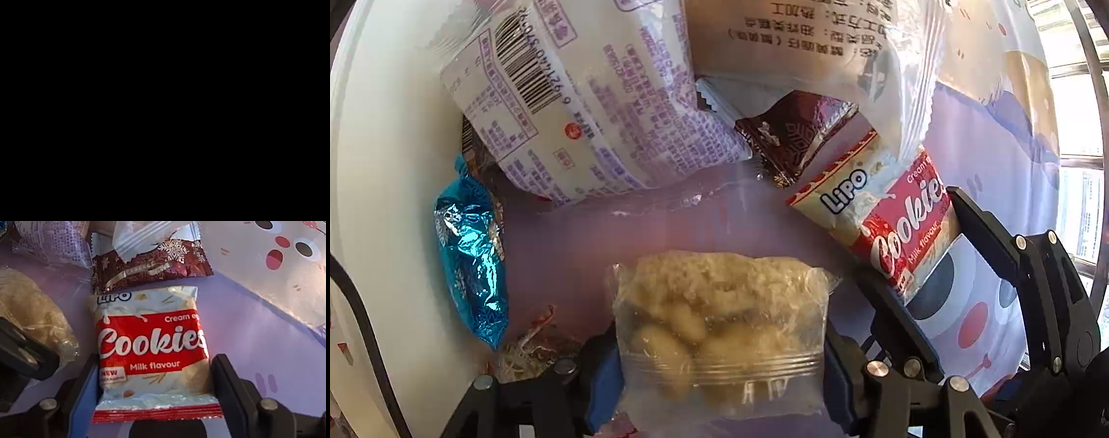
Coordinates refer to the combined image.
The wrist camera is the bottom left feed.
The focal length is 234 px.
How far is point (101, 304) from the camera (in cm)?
13.2
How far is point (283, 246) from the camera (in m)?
0.179
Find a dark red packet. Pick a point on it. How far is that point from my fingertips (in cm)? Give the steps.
Where the fingertips would meet: at (160, 363), depth ≈ 12.9 cm
Dark red packet: at (149, 264), depth ≈ 15.0 cm
Ahead = object depth - fingertip depth = 15.0 - 12.9 = 2.1 cm
Right of the fingertips ≈ -0.7 cm
Down from the fingertips ≈ -5.8 cm
Total distance = √(ahead² + right² + down²) = √(2.1² + (-0.7)² + (-5.8)²) = 6.2 cm
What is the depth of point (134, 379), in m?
0.109
